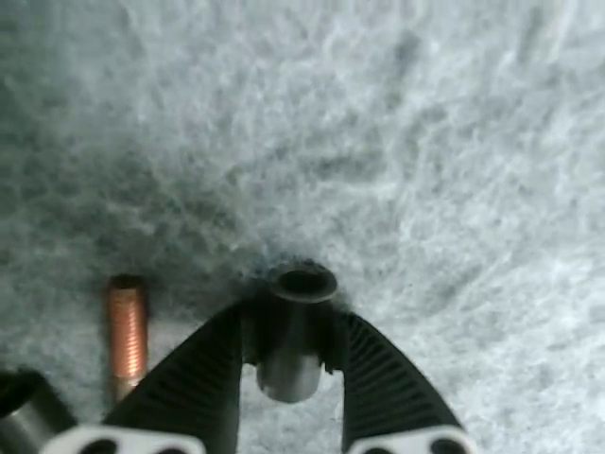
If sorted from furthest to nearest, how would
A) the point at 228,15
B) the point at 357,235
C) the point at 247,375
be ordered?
the point at 247,375 > the point at 357,235 > the point at 228,15

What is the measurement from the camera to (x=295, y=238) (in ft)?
0.319

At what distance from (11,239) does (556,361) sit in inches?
5.61

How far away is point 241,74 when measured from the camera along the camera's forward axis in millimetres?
80

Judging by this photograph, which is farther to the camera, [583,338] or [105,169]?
[583,338]

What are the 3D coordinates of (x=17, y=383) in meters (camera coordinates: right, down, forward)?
(-0.081, 0.043, 0.116)

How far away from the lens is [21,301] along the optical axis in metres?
0.103

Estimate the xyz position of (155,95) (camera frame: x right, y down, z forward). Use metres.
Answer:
(-0.030, -0.025, 0.081)

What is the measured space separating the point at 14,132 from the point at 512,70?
0.097 metres

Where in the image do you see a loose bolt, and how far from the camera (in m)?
(125, 330), 0.106 m

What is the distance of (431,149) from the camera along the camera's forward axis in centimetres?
8.8

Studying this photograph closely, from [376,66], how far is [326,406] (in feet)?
0.313

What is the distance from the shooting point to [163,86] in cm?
8.0

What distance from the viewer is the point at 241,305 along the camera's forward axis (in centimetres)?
10.5

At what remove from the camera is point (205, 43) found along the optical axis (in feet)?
0.253

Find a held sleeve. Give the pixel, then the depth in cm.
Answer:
[288, 364], 9.9 cm

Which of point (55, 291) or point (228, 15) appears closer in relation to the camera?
point (228, 15)

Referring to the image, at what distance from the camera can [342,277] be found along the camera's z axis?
0.103 metres

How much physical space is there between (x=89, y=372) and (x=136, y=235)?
4.7 cm
